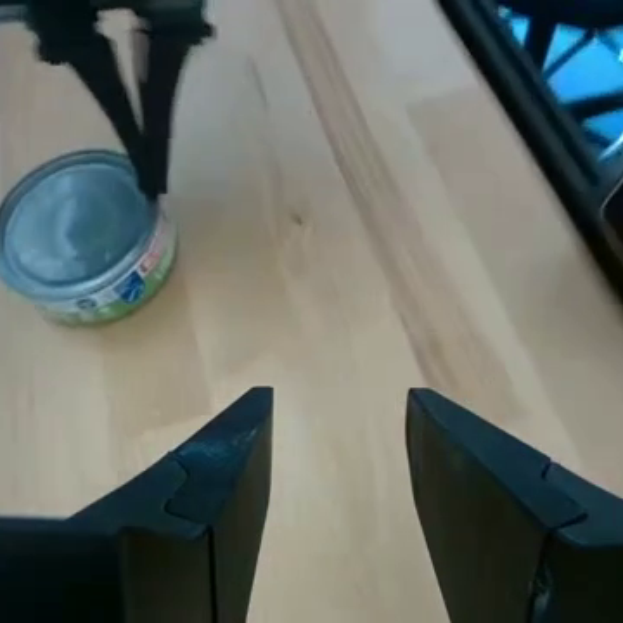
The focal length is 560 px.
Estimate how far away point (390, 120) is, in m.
0.31
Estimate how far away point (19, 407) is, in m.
0.26
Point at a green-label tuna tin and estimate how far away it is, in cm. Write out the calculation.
Location: (82, 234)
Edges: (13, 288), (146, 198)
Apparent span = √((146 − 13)² + (288 − 198)²) = 161 px
Real span ≈ 7.4 cm
Depth = focal length × real span ÷ apparent span = 560 × 7.4 ÷ 161 = 25.7 cm
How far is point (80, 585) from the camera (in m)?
0.04
